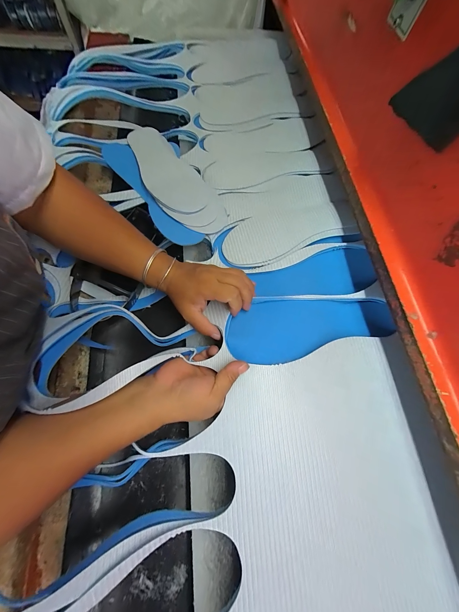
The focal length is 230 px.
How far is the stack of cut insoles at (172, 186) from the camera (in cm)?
44.4
